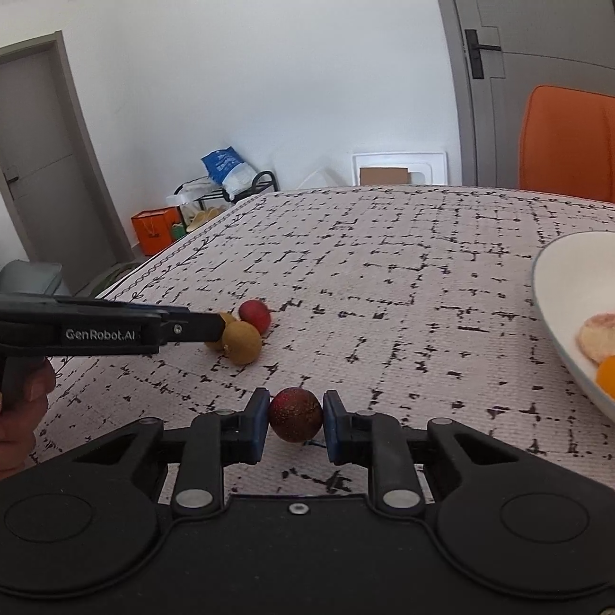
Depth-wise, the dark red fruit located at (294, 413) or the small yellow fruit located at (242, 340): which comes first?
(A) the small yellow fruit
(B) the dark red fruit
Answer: (B) the dark red fruit
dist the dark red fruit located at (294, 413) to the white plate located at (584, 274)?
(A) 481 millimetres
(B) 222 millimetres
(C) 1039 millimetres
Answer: (B) 222 millimetres
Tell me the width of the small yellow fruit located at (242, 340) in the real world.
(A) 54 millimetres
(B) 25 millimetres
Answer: (B) 25 millimetres
